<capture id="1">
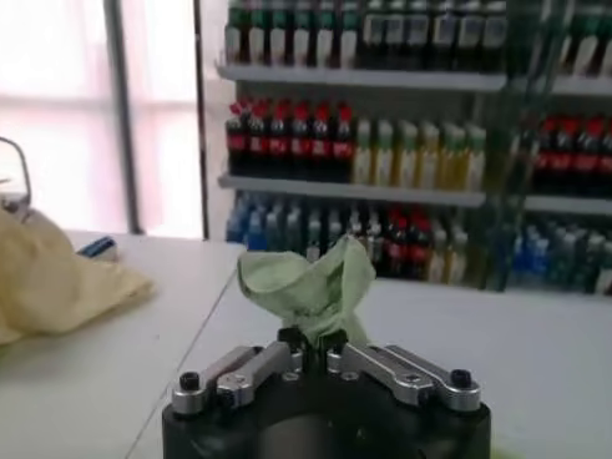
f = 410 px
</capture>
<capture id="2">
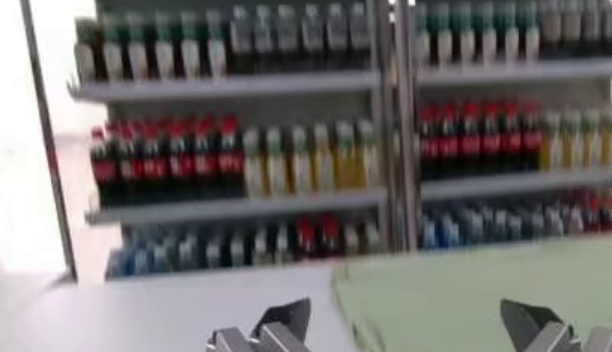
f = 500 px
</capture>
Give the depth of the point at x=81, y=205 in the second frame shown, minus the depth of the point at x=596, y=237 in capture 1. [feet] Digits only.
1.9
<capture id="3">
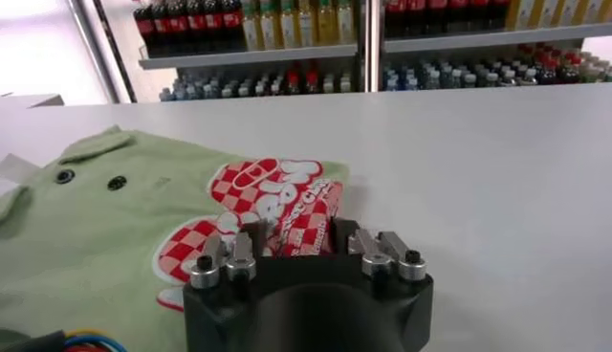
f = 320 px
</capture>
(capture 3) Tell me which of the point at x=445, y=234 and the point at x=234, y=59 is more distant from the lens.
point at x=234, y=59
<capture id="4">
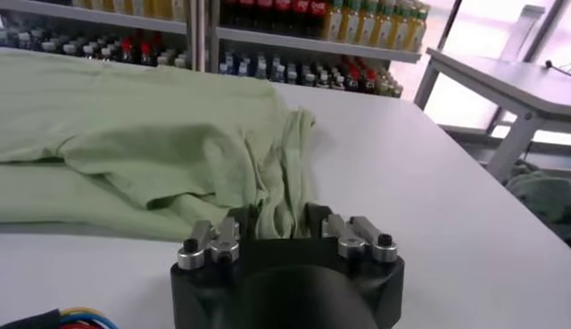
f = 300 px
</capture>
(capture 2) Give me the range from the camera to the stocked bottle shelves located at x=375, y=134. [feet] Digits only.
4.8
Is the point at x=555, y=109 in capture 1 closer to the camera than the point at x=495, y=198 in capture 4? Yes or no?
no
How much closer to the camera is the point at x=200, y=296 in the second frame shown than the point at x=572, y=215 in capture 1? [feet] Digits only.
3.4
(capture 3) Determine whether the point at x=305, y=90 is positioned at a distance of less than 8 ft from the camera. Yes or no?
yes
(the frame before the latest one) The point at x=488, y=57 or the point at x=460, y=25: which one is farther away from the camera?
point at x=488, y=57
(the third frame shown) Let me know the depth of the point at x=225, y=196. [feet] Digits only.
0.8
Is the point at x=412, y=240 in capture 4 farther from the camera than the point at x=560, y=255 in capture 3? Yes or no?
yes
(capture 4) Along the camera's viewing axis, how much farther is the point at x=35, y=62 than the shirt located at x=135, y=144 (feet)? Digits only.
0.6
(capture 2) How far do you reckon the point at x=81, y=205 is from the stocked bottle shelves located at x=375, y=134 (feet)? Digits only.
3.9
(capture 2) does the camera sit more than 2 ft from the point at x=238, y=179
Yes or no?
yes
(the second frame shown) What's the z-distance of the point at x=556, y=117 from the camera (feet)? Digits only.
4.5
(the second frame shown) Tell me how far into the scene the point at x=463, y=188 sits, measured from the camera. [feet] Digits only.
4.6
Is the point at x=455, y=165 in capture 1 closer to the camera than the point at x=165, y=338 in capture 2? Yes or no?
no
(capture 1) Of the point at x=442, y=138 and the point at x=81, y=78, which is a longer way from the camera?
point at x=81, y=78
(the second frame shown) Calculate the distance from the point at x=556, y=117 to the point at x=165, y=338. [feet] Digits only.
4.2
